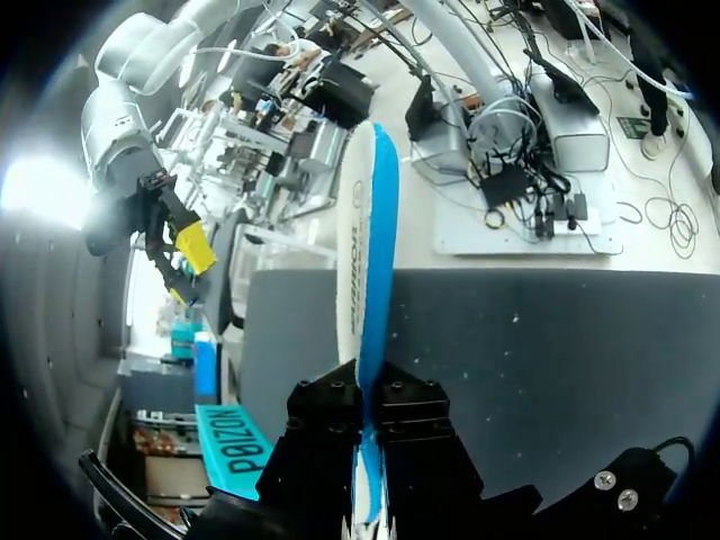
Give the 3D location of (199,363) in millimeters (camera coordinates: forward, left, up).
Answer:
(1116, 1022, -532)

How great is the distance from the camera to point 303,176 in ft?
6.890

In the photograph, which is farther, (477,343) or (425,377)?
(425,377)

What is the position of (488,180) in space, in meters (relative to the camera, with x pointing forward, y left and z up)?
(0.800, -0.481, 0.381)

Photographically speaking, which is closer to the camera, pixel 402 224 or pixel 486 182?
pixel 486 182

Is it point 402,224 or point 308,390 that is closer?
point 308,390

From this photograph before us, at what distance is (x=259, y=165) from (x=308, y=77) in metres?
2.047

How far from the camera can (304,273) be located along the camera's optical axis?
41.7 cm

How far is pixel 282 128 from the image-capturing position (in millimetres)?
1863

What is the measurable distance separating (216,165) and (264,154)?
820 millimetres

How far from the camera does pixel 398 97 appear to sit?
148.6cm

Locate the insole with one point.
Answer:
(361, 260)

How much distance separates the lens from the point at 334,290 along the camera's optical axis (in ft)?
1.117

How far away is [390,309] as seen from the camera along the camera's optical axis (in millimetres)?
259

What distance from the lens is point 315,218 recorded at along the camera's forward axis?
1921mm

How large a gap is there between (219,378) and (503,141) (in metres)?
1.846

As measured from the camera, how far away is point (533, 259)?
0.722m

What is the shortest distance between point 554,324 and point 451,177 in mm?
913
